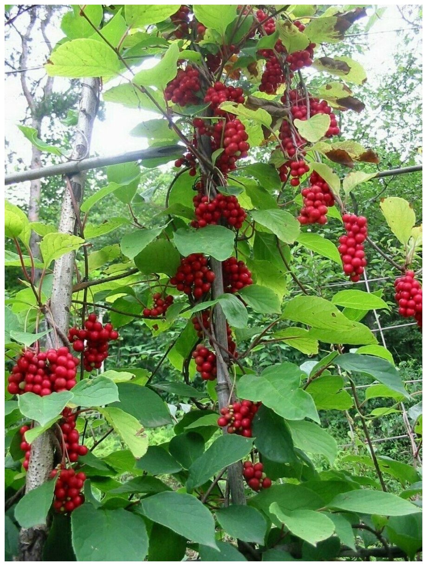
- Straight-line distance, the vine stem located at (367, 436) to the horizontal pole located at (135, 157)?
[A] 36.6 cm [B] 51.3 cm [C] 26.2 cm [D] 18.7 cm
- A
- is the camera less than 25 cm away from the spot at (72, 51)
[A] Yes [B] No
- B
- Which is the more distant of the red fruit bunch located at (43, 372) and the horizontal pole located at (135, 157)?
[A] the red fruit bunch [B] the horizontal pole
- B
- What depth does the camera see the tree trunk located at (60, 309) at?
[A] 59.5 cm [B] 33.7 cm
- A
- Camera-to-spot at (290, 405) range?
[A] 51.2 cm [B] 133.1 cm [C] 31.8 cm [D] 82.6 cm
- A
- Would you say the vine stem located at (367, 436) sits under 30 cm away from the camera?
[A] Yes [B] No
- B
